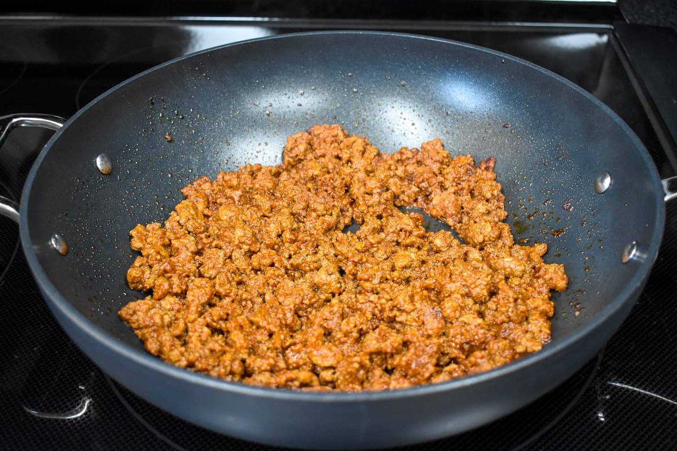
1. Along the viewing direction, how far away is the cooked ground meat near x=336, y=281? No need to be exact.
52 cm
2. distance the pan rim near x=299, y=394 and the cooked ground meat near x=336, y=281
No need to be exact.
14 cm
